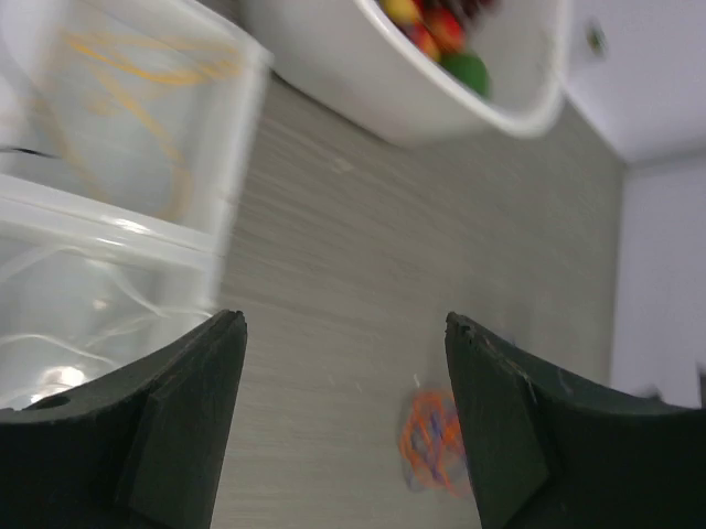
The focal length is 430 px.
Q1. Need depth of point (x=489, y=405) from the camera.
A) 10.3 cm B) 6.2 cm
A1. A)

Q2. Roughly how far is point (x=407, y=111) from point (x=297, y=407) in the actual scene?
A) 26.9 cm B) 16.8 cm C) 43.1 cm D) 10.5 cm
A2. A)

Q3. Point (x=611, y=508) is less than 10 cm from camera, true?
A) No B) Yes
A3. B)

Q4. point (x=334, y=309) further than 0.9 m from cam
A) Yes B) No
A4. B)

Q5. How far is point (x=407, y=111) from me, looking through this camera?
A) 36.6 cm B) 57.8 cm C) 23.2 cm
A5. A)

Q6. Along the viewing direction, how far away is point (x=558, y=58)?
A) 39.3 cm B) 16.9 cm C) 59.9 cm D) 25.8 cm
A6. A)

